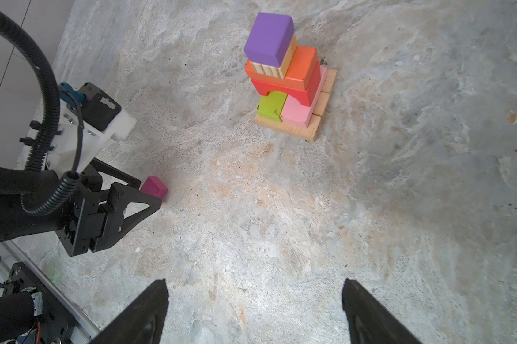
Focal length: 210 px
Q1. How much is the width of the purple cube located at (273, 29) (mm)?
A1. around 32 millimetres

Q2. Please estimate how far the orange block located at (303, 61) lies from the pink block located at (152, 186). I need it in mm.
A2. around 245 millimetres

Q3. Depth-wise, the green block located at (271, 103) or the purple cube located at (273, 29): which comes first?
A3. the purple cube

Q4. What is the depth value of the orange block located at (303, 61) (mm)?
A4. around 175 millimetres

